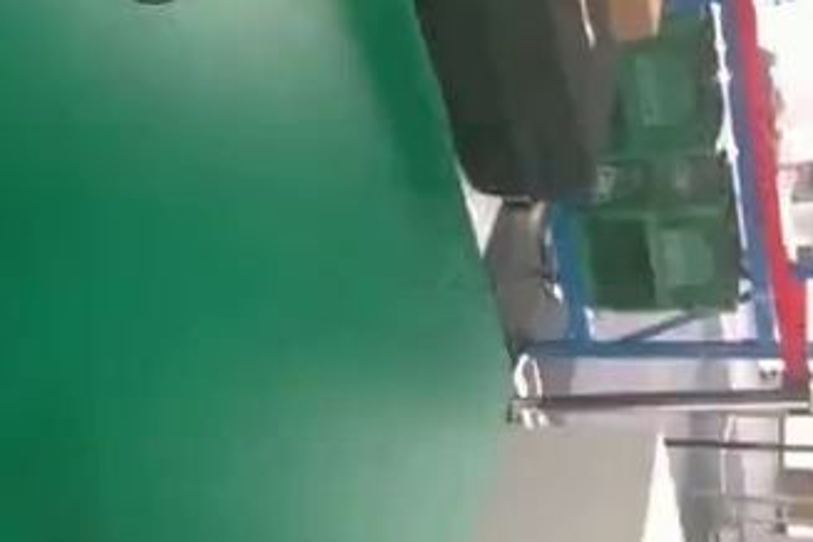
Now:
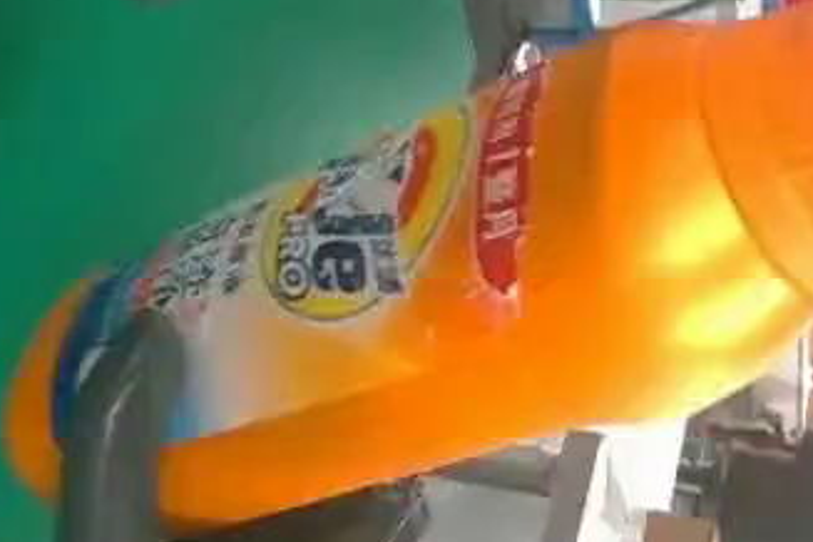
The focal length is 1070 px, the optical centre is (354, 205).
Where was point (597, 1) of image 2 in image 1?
[592, 313]
